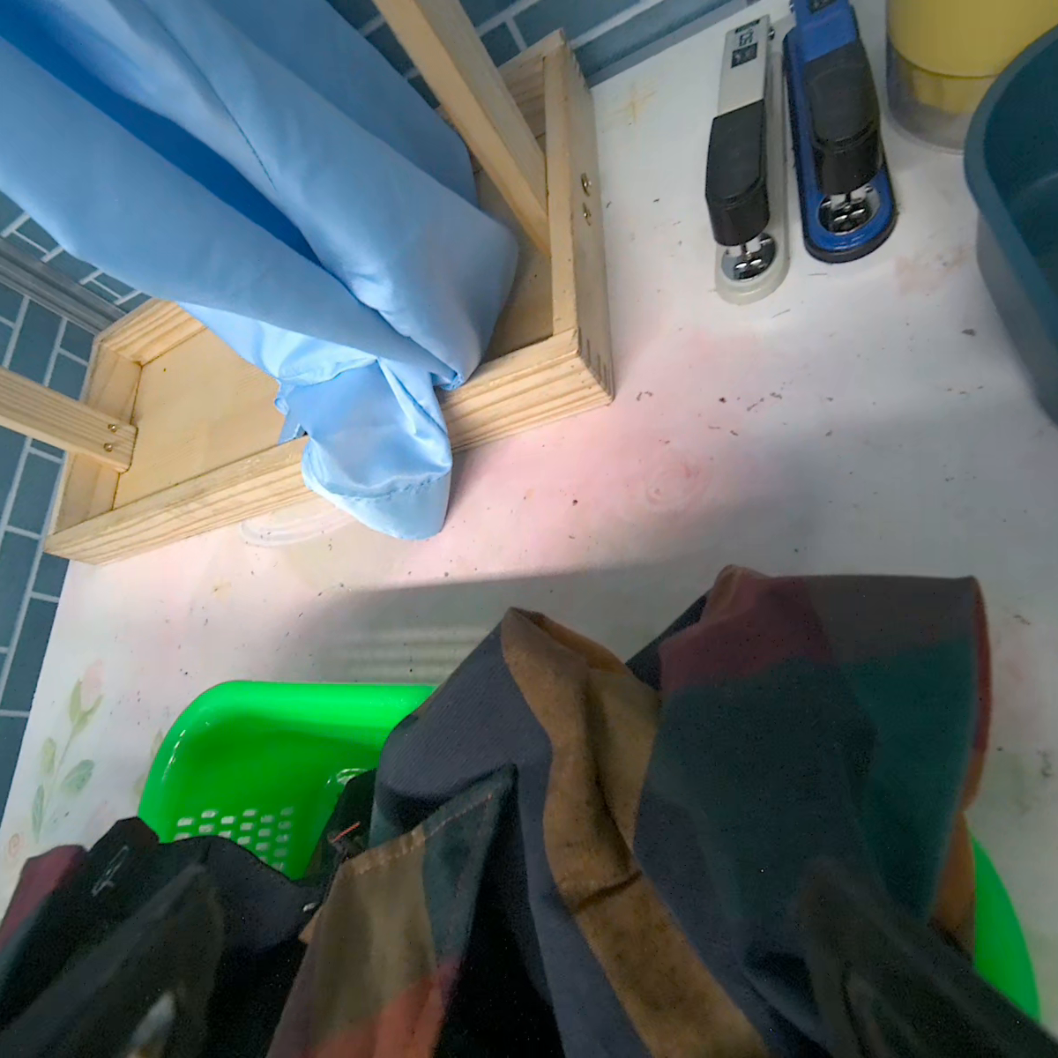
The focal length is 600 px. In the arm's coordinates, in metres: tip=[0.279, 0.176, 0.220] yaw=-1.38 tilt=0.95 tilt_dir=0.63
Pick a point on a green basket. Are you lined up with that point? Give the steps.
Green basket: pixel (262, 751)
Going straight down, the gripper lands at: (629, 858)
Gap right in the picture ≈ -0.250 m
Gap up in the picture ≈ 0.034 m
Picture right, in the arm's axes = (cos(yaw), sin(yaw)) = (cos(-1.38), sin(-1.38)) = (0.190, -0.982)
Picture up, in the arm's axes = (-sin(yaw), cos(yaw)) = (0.982, 0.190)
Move = gap right × picture right + gap up × picture up = -0.250 × (0.190, -0.982) + 0.034 × (0.982, 0.190) = (-0.014, 0.252) m
Goal = tip + move = (0.279, 0.176) + (-0.014, 0.252) = (0.265, 0.428) m
Length of the move = √((-0.014)² + 0.252²) = 0.252 m
Lined up (within 0.02 m)? 0.252 ≥ 0.02, so no
